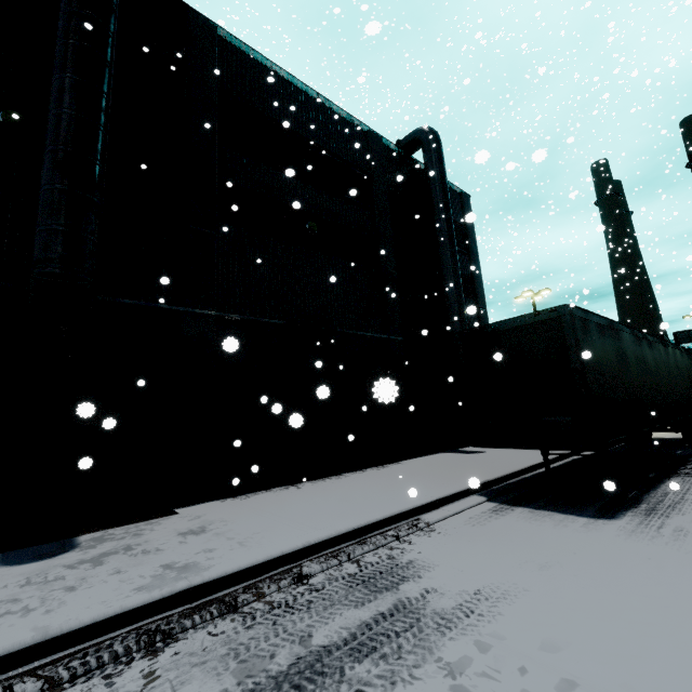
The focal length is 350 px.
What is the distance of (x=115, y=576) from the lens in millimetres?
4555

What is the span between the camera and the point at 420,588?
4223 millimetres

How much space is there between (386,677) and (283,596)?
1830 mm

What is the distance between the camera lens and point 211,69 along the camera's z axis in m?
11.1

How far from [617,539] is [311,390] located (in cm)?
828

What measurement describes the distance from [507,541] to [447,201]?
14.7m

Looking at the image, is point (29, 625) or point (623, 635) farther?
point (29, 625)

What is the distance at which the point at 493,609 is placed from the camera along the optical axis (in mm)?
3701

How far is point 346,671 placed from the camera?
294cm

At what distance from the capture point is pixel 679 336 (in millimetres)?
51031

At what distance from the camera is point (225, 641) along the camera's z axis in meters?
3.47

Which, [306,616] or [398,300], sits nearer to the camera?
[306,616]

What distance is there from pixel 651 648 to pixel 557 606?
81 cm

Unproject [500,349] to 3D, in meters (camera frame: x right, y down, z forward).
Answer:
(3.54, 0.09, 7.95)

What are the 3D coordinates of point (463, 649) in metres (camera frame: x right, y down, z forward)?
(1.06, 2.74, 3.12)

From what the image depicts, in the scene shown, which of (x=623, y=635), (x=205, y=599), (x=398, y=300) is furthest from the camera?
(x=398, y=300)

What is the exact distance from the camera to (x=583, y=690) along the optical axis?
261 centimetres

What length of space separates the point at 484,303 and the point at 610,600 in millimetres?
18324

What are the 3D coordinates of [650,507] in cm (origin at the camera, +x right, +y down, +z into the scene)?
(588, 312, 668)

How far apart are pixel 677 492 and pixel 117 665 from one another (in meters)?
10.3

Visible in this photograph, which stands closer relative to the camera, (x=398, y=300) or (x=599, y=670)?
(x=599, y=670)

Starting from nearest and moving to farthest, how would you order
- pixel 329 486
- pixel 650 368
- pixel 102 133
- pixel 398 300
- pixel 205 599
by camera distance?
pixel 205 599, pixel 102 133, pixel 329 486, pixel 650 368, pixel 398 300

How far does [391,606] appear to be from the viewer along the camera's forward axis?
12.7 feet
